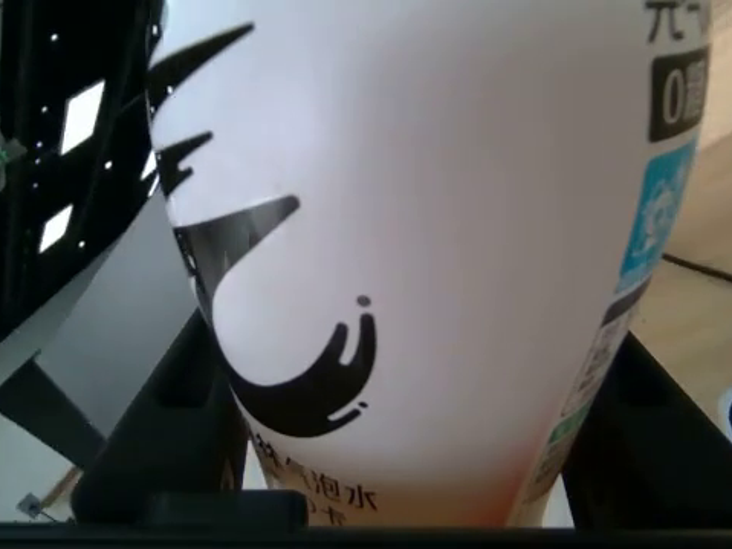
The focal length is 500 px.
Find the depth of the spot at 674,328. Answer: 33.6 cm
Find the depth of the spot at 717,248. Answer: 35.2 cm
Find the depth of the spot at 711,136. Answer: 44.7 cm
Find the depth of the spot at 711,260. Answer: 35.0 cm
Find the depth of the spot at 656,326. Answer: 34.9 cm
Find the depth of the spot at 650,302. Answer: 36.9 cm
